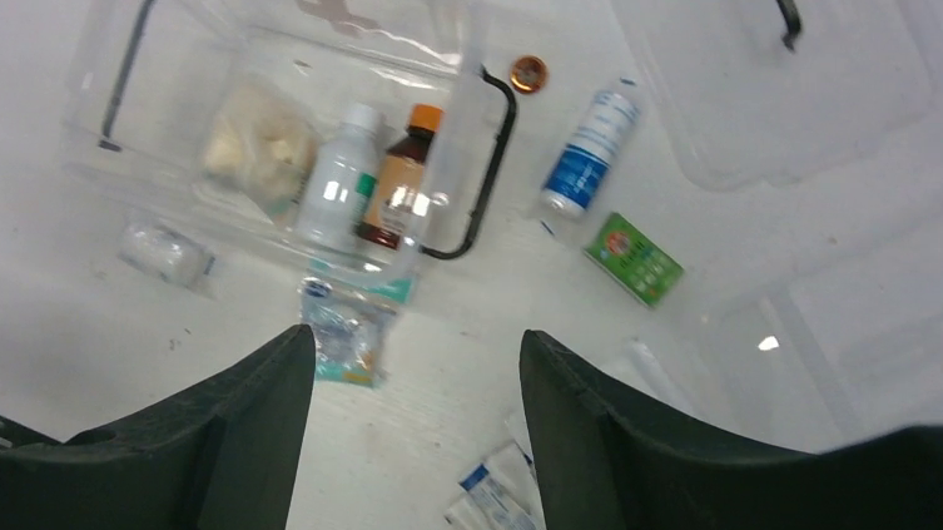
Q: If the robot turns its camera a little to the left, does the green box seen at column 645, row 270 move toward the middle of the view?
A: no
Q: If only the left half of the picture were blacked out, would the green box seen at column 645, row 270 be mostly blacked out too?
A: no
